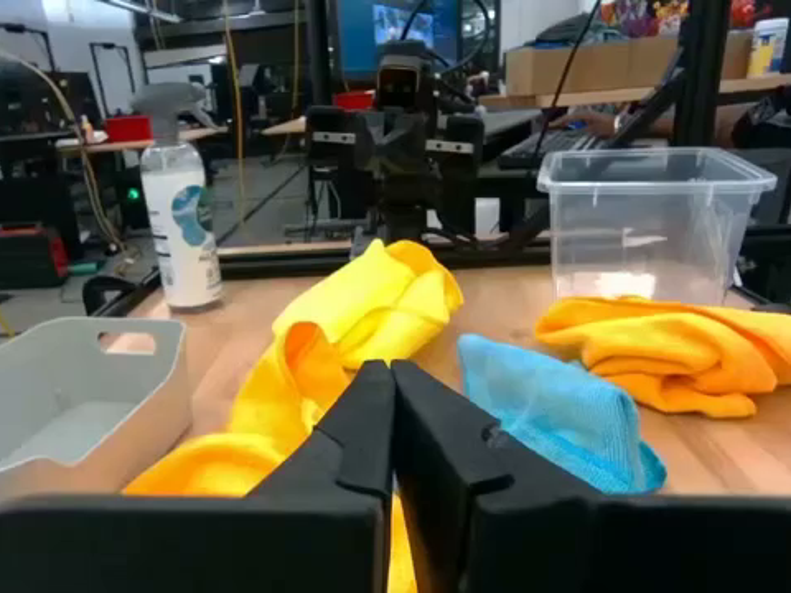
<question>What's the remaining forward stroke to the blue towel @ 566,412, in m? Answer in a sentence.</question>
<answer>The along-axis distance from the fingertips to the blue towel @ 566,412 works out to 0.168 meters.</answer>
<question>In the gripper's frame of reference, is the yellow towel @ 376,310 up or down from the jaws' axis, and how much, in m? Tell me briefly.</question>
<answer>The gripper should go 0.128 meters down.</answer>
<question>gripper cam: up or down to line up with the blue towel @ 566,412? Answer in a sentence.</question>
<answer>In image space, the end effector points at the blue towel @ 566,412 after moving down.</answer>
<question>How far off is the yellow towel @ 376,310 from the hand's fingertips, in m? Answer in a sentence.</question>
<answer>Measured from the fingertips, the yellow towel @ 376,310 is 0.406 meters away.</answer>
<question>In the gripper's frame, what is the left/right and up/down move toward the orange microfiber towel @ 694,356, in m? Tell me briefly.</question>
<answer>Move 0.242 meters right and 0.111 meters down.</answer>
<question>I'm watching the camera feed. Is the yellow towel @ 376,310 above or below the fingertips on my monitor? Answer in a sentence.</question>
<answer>In the picture, the yellow towel @ 376,310 is above the fingertips.</answer>
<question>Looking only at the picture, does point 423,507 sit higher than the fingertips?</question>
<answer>No.</answer>
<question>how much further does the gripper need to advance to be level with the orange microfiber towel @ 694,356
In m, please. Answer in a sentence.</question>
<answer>For the fingertips to be even with the orange microfiber towel @ 694,356, the arm must advance 0.248 meters.</answer>
